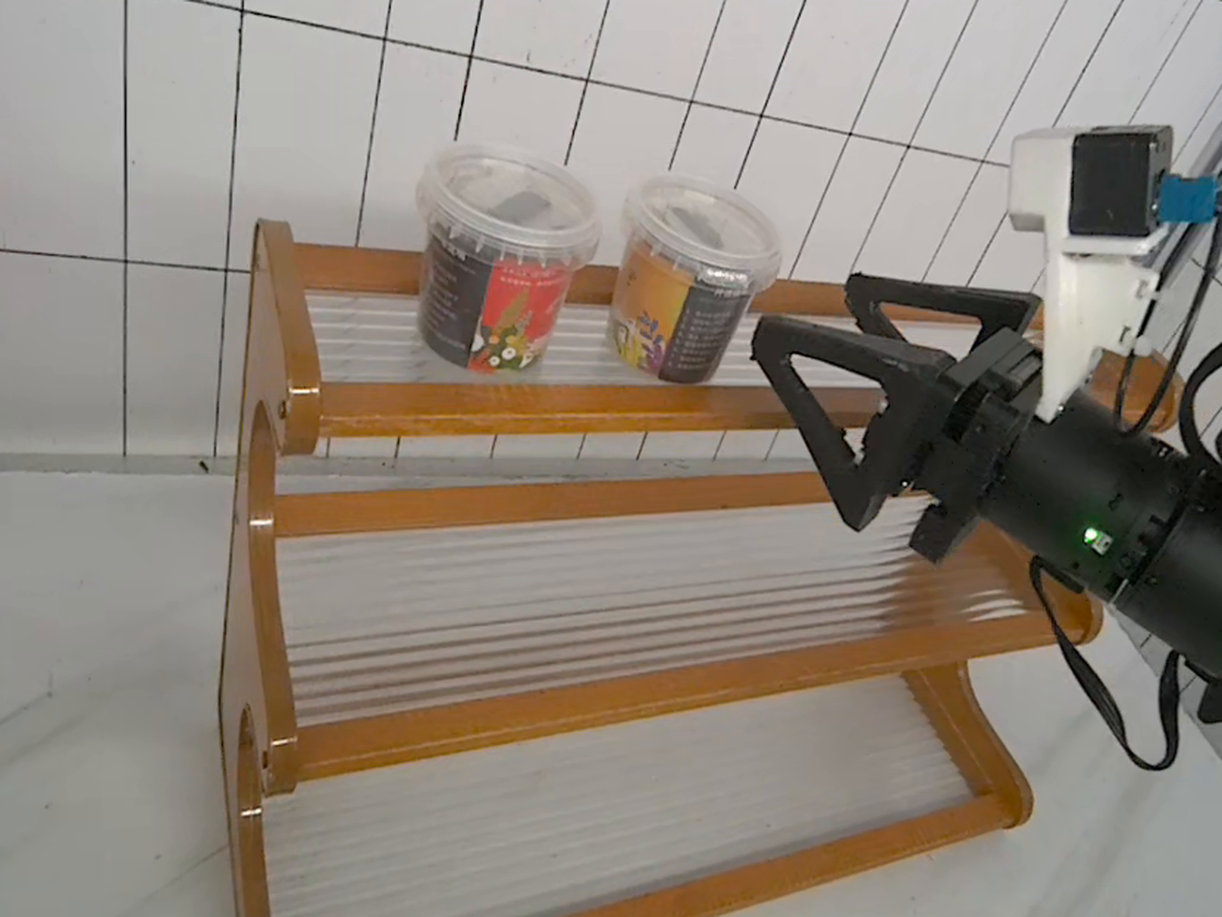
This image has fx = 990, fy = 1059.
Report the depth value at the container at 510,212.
The distance between the lens and the container at 510,212 is 0.362 m.
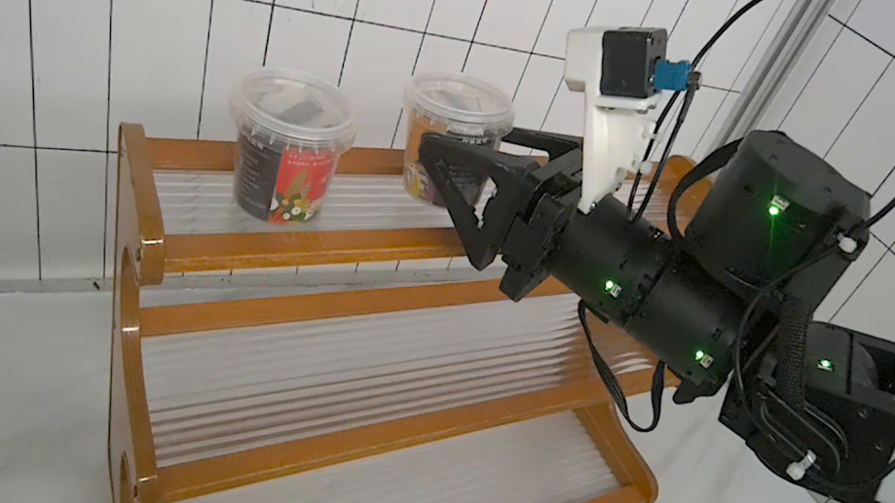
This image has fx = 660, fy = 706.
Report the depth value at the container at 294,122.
The distance between the lens and the container at 294,122 is 0.349 m.
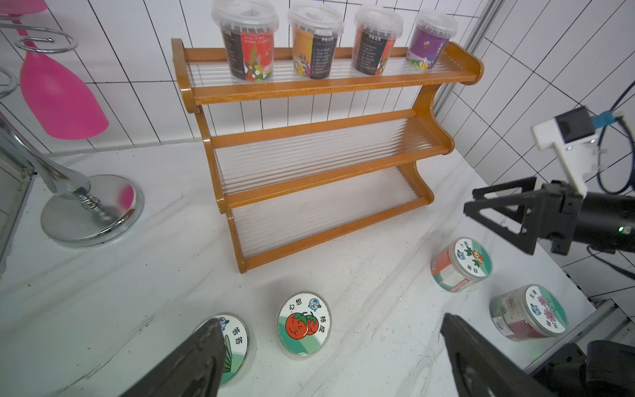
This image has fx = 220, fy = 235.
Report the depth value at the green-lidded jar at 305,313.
The distance between the lens and the green-lidded jar at 305,313 is 0.325 m.
